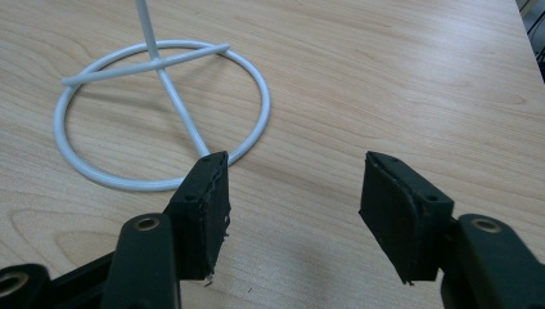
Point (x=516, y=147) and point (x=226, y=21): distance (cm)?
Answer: around 24 cm
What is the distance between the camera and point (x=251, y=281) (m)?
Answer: around 0.13 m
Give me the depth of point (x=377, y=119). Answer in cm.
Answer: around 19 cm
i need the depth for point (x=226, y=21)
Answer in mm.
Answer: around 250 mm
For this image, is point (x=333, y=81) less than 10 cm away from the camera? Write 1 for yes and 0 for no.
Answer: 0
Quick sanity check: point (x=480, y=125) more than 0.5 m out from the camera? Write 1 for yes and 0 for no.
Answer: 0
